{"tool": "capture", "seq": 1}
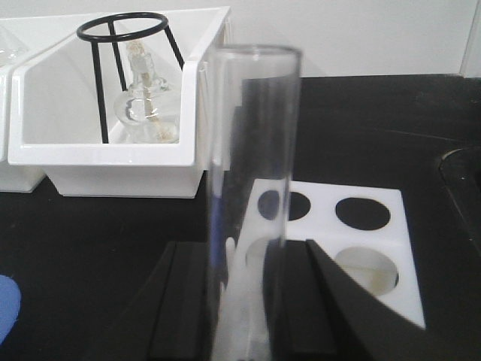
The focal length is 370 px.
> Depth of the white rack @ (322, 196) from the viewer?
It's 32.2 centimetres away.
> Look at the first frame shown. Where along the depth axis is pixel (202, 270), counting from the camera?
I'd estimate 9.5 centimetres.
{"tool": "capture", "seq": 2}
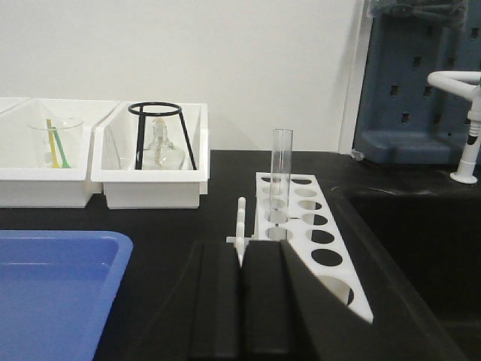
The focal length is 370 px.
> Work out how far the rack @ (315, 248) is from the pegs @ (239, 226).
They're about 7.5 centimetres apart.
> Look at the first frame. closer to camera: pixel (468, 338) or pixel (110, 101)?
Pixel (468, 338), by the look of it.
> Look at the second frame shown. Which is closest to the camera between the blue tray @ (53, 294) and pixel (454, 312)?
The blue tray @ (53, 294) is nearer the lens.
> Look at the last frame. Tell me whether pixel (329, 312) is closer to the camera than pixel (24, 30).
yes
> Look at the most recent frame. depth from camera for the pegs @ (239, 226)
It's 32.8 centimetres away.
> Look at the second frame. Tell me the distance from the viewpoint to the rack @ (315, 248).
Close to 34.3 centimetres.
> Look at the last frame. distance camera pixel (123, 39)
About 70.8 centimetres from the camera.
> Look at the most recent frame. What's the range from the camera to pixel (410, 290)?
Depth: 40.1 centimetres.
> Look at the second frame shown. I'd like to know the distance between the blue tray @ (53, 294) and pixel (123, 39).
Just about 50.6 centimetres.
